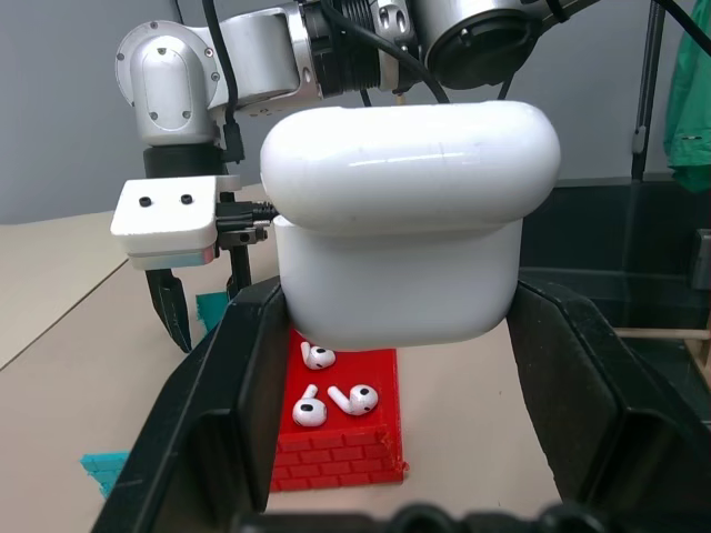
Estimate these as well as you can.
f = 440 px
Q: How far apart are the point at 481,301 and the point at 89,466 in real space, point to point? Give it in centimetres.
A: About 20.0 cm
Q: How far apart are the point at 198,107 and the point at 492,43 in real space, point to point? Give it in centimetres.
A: About 18.4 cm
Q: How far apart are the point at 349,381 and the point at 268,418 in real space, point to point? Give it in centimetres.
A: About 18.3 cm
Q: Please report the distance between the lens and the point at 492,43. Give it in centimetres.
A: About 26.4 cm
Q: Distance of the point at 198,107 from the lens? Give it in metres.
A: About 0.267 m
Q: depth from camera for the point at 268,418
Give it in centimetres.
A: About 7.3 cm
